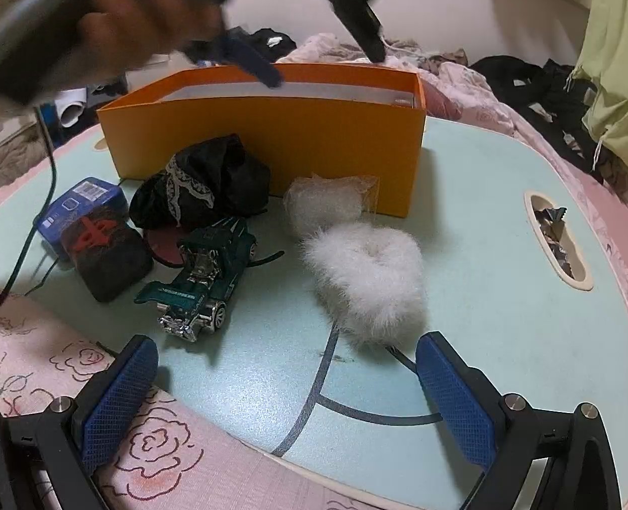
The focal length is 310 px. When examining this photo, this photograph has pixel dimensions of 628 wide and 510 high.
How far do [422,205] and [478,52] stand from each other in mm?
1321

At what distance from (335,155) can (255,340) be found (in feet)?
0.373

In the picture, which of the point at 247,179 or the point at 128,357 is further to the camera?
the point at 247,179

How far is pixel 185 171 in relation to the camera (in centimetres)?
16.0

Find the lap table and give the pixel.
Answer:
[512, 289]

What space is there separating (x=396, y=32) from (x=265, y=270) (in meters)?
1.389

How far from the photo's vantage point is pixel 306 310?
146mm

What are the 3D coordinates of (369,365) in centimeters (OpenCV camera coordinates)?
(2.4, 4.6, 12.1)

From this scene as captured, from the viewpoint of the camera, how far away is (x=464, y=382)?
78mm

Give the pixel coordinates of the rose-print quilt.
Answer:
(166, 455)

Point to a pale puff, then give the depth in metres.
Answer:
(326, 204), 0.163 metres

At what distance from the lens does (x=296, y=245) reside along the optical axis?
0.177 meters

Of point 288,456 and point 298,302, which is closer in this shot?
point 288,456

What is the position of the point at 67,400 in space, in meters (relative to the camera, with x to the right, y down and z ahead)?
(-0.064, 0.040, 0.055)

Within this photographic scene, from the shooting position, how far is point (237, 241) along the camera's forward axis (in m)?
0.152

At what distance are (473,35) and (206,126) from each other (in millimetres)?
1383

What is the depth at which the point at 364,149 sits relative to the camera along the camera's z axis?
6.63 inches

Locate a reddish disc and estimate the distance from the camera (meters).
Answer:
(163, 246), 0.173 meters

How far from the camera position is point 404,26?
1.024m

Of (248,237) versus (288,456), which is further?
(248,237)

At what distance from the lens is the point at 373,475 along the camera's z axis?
0.280 ft
